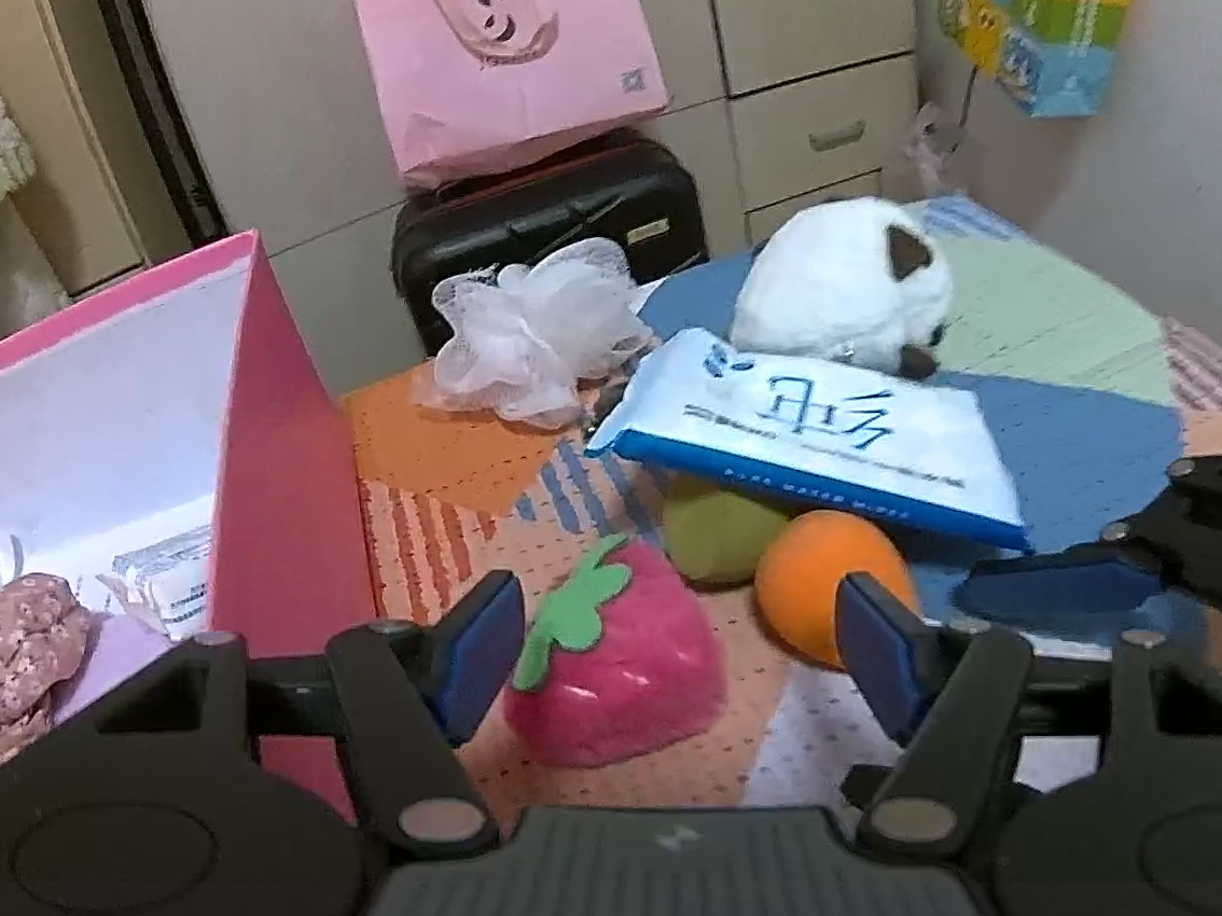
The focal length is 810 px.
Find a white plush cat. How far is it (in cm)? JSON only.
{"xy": [852, 281], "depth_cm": 27.2}
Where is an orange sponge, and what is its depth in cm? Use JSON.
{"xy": [822, 544], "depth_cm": 21.1}
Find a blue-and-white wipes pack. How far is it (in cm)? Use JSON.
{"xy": [882, 447], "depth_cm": 23.2}
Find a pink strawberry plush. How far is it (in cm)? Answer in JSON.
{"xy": [619, 670], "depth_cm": 19.5}
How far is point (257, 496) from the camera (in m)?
0.18
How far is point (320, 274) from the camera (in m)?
0.99
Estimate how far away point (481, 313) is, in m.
0.32
